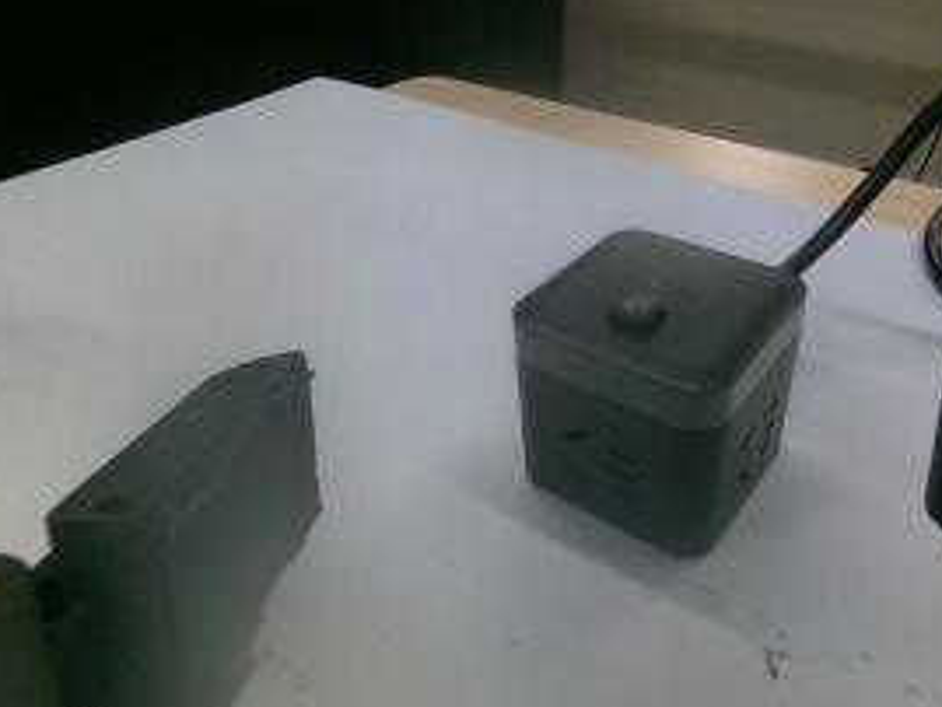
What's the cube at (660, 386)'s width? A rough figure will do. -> 75 mm
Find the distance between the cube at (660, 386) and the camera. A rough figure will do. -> 168 mm
